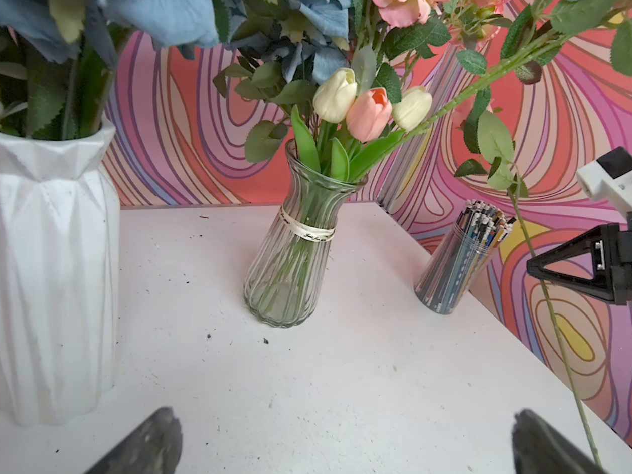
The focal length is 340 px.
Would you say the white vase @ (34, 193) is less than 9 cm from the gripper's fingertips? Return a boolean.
False
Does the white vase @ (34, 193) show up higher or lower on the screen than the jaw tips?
Higher
